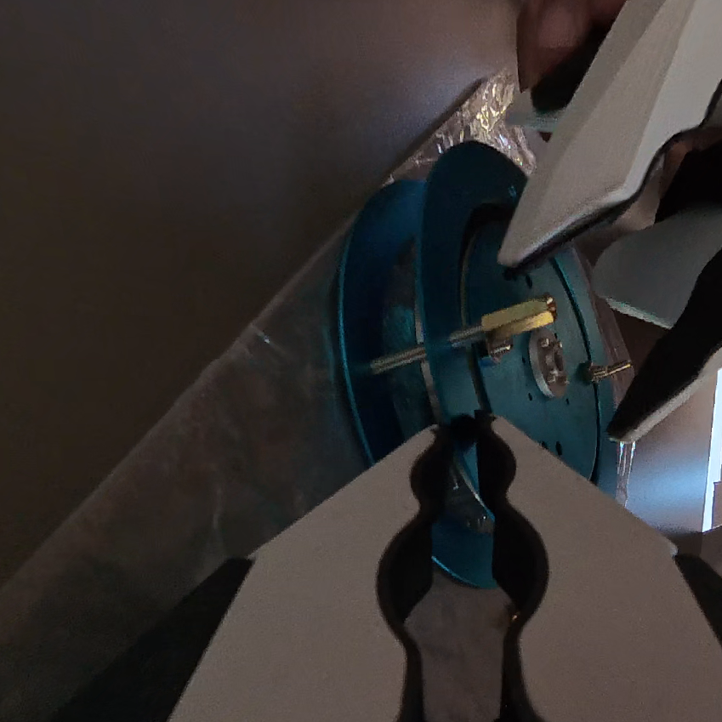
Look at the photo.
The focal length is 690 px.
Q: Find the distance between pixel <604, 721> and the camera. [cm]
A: 6.3 centimetres
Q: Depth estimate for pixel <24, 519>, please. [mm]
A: 100 millimetres
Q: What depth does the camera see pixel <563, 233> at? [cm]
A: 13.5 centimetres
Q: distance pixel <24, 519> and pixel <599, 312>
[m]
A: 0.269 metres
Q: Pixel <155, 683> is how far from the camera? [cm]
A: 7.6 centimetres
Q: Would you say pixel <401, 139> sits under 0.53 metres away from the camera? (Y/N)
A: Y
